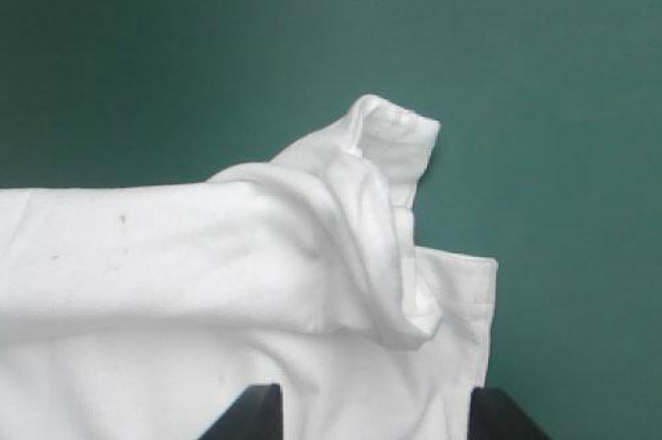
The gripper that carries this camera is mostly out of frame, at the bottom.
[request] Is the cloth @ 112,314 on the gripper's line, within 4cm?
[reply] No.
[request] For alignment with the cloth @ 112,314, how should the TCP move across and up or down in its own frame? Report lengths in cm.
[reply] Left by 10.2cm, then down by 3.7cm.
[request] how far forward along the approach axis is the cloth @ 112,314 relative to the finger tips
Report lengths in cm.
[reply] Approximately 13.0cm.
